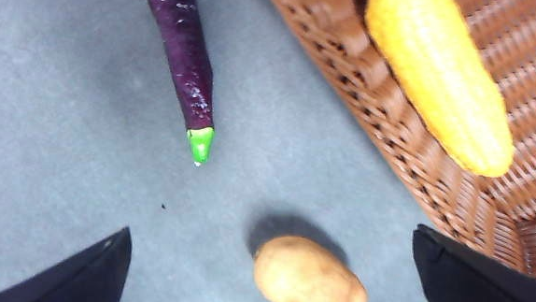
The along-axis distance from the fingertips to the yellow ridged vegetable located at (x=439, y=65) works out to 5.8in.
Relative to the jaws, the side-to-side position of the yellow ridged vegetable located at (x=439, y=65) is 4.0in right.
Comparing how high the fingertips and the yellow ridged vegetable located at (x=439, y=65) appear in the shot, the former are lower.
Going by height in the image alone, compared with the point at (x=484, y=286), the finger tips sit higher.
